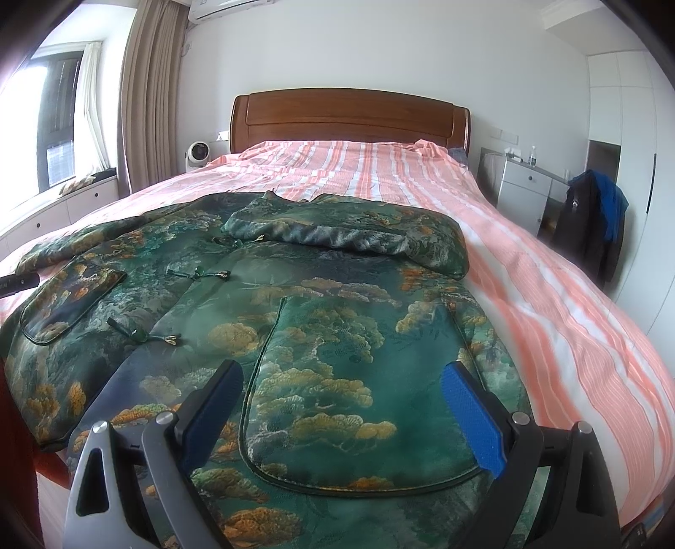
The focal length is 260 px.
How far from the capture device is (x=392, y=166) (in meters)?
1.39

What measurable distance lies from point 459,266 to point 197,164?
2595 mm

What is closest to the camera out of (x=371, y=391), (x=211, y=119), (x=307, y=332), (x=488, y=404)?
(x=488, y=404)

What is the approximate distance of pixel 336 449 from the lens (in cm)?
11.3

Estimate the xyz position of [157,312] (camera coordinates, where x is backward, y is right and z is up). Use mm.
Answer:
(-189, -163, -21)

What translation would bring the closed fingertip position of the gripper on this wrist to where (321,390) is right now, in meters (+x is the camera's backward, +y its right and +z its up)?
(-0.011, -0.012, -0.021)

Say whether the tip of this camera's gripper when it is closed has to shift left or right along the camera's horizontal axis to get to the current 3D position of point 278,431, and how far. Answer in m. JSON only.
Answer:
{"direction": "left", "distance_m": 0.033}

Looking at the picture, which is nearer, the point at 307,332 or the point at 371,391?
the point at 371,391

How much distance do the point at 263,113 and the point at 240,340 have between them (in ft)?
7.28

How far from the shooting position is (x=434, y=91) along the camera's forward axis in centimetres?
154.0

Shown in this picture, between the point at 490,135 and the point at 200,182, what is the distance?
2.19 metres

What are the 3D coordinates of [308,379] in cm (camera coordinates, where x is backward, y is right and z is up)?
(-14.5, -1.9, -5.3)

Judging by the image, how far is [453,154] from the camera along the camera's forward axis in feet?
5.08

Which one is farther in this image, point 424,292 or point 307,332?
point 424,292

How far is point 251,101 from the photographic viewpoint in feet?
5.57

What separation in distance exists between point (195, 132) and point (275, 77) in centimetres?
104.2

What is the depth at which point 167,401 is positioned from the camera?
0.12 metres

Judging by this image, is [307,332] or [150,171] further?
[150,171]

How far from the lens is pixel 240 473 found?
0.09 meters

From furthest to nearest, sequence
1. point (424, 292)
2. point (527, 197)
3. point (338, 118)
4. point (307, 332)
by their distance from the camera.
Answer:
1. point (338, 118)
2. point (527, 197)
3. point (424, 292)
4. point (307, 332)

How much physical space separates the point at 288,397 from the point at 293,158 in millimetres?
1539

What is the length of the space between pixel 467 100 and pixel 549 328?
2.21 m

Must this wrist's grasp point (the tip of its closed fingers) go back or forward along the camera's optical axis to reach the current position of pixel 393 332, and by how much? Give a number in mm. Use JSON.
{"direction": "forward", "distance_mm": 55}

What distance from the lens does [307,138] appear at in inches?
67.83

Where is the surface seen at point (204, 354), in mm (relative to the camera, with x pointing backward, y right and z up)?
(-154, -91, -43)

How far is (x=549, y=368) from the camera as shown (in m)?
0.19

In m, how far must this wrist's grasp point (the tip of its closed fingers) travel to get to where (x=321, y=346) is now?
0.04
